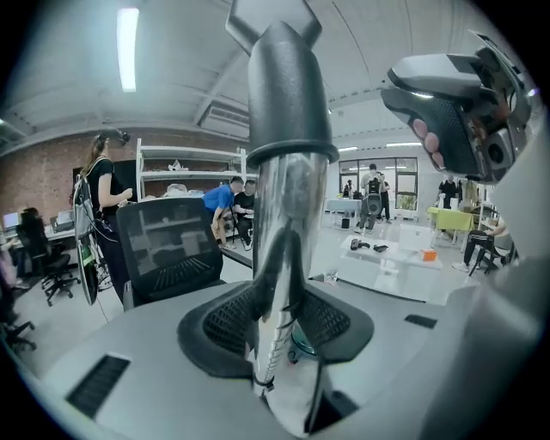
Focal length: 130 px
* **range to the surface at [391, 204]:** 4.42 m
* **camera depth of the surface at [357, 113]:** 2.40 m
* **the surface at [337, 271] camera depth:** 1.43 m
